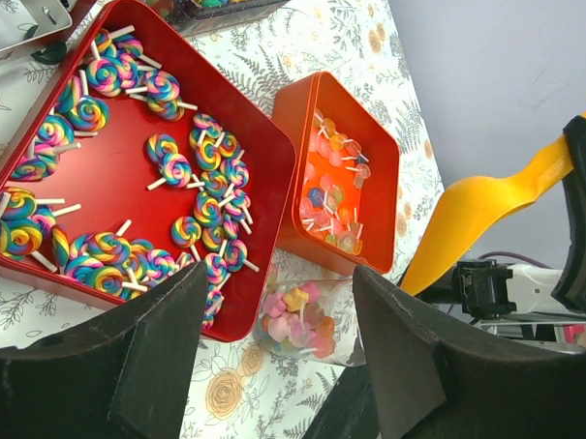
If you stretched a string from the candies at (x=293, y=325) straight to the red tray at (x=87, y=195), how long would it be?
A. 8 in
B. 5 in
A
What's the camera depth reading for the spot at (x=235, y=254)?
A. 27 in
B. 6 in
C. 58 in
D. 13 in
D
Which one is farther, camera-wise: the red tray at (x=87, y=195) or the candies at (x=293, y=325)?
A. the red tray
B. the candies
B
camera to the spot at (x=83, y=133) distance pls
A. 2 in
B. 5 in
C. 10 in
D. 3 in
C
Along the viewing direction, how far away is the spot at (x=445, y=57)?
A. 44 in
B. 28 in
B
